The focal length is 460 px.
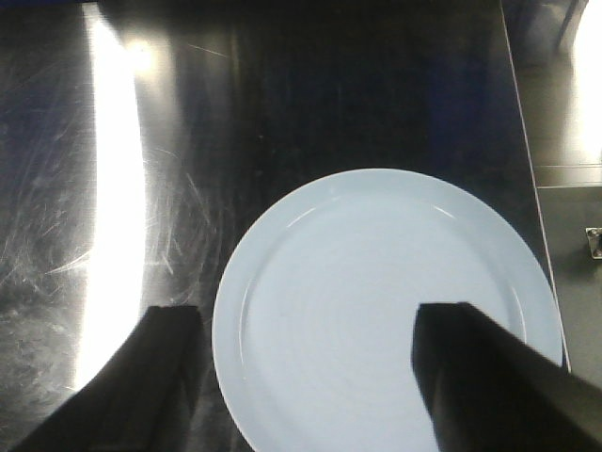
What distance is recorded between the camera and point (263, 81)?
366mm

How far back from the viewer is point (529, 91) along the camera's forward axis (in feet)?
2.830

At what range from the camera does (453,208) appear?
0.285 metres

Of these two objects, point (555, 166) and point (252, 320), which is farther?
point (555, 166)

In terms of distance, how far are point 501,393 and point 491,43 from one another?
1.099 feet

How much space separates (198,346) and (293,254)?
7.48 inches

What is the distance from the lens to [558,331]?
0.245 metres

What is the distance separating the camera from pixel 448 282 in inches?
10.85

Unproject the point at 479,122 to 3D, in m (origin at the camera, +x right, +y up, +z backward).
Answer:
(0.125, 0.060, -0.324)

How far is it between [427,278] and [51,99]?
1.069 ft

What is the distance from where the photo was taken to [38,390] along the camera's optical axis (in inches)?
10.98

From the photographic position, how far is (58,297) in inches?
11.98

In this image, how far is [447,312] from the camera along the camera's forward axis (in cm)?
10.3

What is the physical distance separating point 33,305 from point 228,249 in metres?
0.130

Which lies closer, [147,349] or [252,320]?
[147,349]

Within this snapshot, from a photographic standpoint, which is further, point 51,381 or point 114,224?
point 114,224

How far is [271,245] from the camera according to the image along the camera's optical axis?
11.42 inches

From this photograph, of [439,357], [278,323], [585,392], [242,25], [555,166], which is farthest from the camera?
[555,166]

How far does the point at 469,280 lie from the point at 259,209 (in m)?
0.140

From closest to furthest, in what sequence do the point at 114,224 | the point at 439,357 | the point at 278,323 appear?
the point at 439,357 < the point at 278,323 < the point at 114,224

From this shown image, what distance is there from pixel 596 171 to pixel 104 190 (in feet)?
2.759

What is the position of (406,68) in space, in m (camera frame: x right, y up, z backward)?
(0.081, 0.107, -0.353)

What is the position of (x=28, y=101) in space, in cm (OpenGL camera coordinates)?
(-22.1, 8.9, -38.5)
